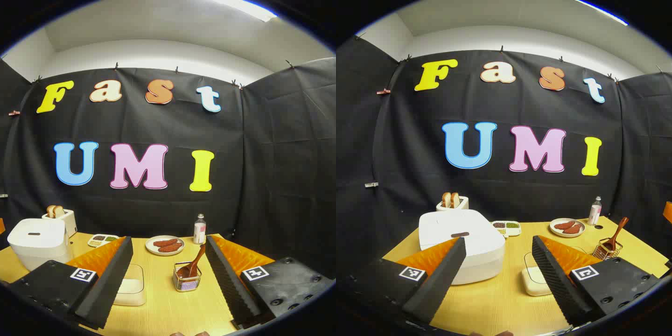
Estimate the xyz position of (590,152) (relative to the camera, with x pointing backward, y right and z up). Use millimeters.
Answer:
(-885, 587, 119)

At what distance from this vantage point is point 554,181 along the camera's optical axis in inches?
34.37

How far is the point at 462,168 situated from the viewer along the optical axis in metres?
0.849

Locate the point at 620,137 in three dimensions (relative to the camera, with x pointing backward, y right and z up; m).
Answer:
(-0.901, 0.938, 0.282)

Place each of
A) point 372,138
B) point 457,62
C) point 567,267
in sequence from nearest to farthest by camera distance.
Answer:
point 567,267 → point 372,138 → point 457,62

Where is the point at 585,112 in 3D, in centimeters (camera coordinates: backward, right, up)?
(-87.7, 58.1, 44.5)

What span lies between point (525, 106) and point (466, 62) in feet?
1.977

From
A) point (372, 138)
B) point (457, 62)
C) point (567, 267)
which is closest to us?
point (567, 267)

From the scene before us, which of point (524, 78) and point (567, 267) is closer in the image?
point (567, 267)

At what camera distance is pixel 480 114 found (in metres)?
0.841

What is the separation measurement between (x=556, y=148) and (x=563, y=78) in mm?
640

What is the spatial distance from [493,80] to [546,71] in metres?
0.424

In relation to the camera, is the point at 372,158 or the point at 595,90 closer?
the point at 372,158

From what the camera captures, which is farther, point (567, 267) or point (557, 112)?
point (557, 112)

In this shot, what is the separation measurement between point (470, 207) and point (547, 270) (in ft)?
2.724

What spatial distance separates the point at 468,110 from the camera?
83.1 centimetres

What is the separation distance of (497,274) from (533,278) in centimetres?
12.6

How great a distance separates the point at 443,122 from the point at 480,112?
23.7 cm

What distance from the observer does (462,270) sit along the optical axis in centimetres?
28.0

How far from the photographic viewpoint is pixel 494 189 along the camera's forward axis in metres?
0.868

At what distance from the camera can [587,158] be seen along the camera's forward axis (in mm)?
883

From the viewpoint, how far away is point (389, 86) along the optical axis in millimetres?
685

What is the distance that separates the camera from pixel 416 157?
2.614 ft
